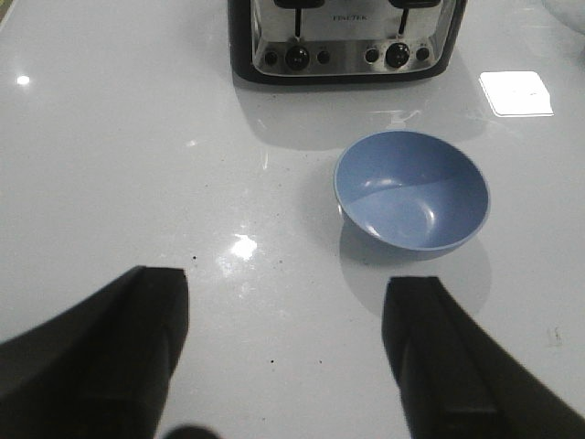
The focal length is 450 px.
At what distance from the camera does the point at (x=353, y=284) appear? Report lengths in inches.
15.6 in
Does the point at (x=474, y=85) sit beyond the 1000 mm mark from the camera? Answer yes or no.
No
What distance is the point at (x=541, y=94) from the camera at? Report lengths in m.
0.555 m
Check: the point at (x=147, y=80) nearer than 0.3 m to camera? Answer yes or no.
No
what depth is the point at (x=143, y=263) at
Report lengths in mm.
402 mm
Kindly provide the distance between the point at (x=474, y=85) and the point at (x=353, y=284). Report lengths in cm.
32.6 cm
